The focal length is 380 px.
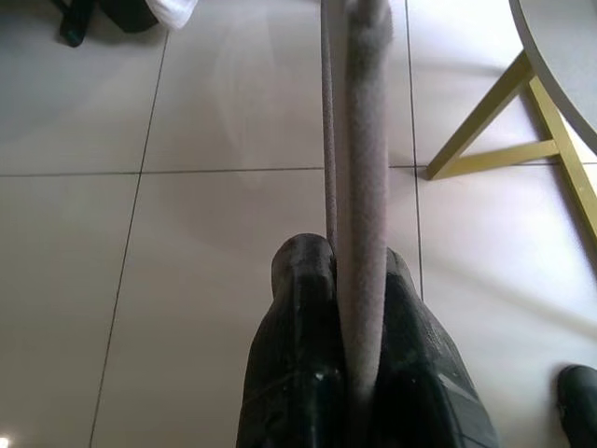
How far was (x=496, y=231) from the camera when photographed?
0.630 meters

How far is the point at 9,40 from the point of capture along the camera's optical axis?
955 millimetres

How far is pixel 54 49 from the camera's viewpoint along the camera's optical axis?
922 mm

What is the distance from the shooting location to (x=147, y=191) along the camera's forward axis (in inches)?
30.73

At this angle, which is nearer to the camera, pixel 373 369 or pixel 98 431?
pixel 373 369

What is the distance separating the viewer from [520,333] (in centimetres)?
57.8

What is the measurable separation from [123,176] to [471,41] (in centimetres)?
77.7

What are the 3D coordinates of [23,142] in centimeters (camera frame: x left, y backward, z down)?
(62.8, -85.0, -18.2)

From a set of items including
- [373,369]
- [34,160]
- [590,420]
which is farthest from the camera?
[34,160]

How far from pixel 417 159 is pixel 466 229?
0.155 m

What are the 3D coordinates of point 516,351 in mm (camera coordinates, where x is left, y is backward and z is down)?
(-336, -571, 200)

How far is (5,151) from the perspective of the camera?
852 millimetres

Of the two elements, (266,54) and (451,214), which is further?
(266,54)

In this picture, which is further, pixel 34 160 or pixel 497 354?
pixel 34 160

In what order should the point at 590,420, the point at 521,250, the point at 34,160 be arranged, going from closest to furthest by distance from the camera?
the point at 590,420
the point at 521,250
the point at 34,160

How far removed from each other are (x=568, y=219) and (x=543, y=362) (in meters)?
0.238

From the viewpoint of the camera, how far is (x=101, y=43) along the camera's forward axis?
0.906 m

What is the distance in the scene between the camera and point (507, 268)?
609mm

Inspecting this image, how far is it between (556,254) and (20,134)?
3.673ft

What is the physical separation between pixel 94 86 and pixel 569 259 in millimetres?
1025

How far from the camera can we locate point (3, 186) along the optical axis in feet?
2.725

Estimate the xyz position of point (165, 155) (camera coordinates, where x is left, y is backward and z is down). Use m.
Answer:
(0.284, -0.797, -0.142)

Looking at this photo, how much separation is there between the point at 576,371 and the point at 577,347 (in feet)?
0.115
